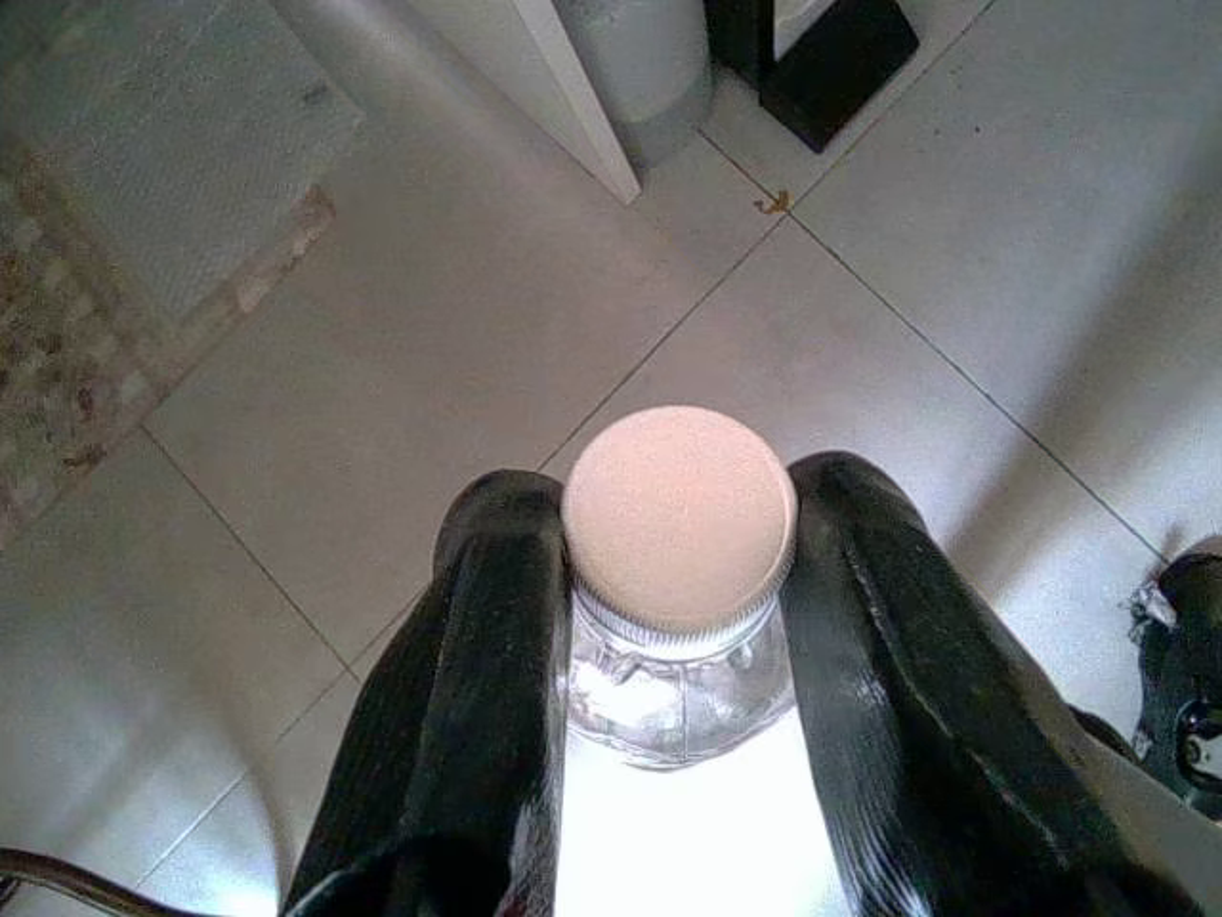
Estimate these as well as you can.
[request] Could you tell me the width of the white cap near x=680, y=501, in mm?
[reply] 25 mm
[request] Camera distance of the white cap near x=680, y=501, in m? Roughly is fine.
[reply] 0.09 m
